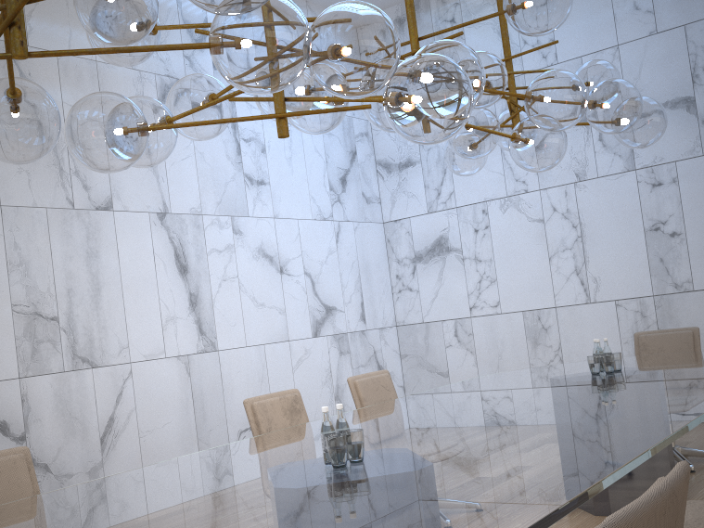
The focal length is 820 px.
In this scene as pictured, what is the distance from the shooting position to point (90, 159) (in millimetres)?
2787

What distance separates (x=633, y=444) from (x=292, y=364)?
5.74m

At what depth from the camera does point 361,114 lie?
9896 millimetres

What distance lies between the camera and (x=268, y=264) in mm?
8146

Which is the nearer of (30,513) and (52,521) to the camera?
(52,521)

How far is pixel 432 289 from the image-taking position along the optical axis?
9.56 metres

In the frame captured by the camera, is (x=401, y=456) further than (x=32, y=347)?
No

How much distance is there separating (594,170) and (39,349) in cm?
559

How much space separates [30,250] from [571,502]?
498 centimetres

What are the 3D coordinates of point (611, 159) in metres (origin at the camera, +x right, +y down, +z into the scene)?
(2.59, -1.04, 8.35)

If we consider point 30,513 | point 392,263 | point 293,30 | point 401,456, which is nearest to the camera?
point 293,30

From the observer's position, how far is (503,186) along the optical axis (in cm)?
903

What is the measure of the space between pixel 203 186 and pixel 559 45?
399cm

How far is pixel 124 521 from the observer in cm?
244

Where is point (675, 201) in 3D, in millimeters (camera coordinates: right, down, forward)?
(3095, -592, 7995)

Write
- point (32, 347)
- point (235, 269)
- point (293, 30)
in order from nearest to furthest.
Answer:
point (293, 30)
point (32, 347)
point (235, 269)

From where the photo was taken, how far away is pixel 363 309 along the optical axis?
934 cm

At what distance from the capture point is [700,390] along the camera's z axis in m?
3.87

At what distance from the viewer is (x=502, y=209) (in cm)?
905

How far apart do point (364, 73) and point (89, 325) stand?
459 cm

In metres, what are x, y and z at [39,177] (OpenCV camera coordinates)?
(-2.36, -0.65, 6.18)

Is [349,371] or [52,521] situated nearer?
[52,521]

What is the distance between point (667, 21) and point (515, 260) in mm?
2749
